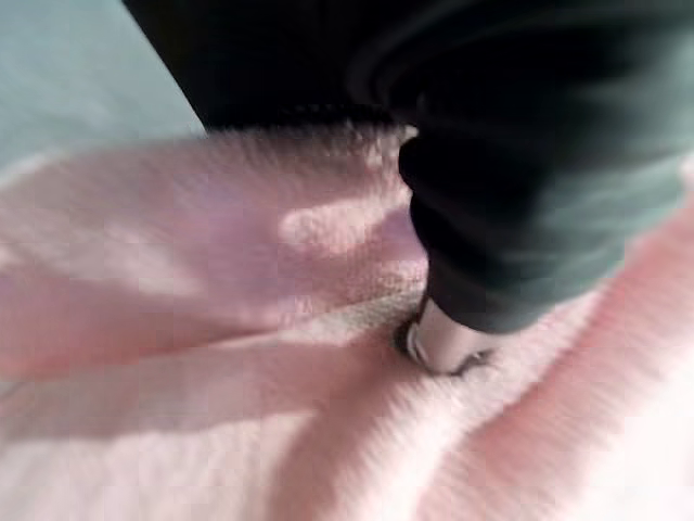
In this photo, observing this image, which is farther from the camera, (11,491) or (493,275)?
(11,491)

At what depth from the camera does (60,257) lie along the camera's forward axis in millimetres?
87

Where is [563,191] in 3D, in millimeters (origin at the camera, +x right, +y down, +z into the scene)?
(31, -13, 51)

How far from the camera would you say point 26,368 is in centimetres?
13.9

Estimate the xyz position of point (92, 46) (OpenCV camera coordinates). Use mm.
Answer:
(-166, -150, 215)

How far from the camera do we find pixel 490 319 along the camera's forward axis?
0.269ft

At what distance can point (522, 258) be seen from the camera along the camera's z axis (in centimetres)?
6.3

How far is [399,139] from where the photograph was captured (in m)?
0.10

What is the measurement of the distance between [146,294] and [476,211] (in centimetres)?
8.9

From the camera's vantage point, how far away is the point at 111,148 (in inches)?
3.10

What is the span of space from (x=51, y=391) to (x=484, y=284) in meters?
0.18

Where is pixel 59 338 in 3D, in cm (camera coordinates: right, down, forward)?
(-11.4, 2.2, 13.2)

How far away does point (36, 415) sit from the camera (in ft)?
0.45

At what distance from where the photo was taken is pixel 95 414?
134mm

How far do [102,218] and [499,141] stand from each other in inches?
3.62

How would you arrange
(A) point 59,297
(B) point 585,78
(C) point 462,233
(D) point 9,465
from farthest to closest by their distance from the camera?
(D) point 9,465 > (A) point 59,297 > (C) point 462,233 > (B) point 585,78

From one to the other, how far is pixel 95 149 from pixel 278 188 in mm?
41

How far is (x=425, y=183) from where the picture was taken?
70mm

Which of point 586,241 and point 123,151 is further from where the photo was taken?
point 123,151

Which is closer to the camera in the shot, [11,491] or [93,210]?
[93,210]

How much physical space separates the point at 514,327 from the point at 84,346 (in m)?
0.15

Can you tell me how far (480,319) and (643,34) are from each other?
0.195ft

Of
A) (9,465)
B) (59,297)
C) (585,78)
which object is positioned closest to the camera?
(585,78)
